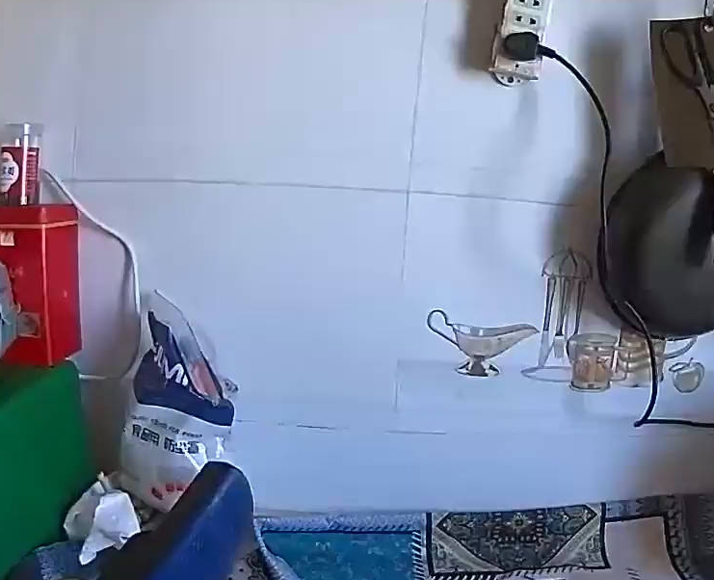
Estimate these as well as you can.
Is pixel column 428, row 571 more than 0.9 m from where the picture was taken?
No.
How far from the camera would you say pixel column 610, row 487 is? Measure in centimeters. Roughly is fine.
Its depth is about 72 cm.
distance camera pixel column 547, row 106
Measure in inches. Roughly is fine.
It's about 25 in away.
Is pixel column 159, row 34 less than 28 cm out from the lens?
No.
